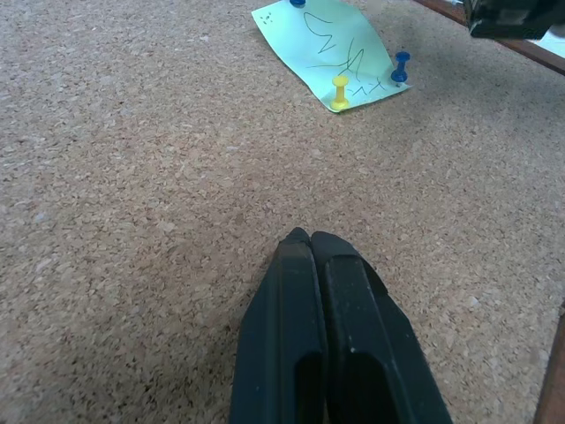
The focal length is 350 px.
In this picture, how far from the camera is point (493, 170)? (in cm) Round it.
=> Somewhere near 15 centimeters.
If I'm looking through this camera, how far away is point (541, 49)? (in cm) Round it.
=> I'd say 22 centimeters.
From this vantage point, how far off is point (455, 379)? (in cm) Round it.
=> It's roughly 9 centimeters from the lens.
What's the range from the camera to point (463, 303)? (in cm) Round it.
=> 11 centimeters.
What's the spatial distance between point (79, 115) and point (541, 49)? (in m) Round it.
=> roughly 0.27 meters
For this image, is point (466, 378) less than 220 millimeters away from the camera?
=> Yes.
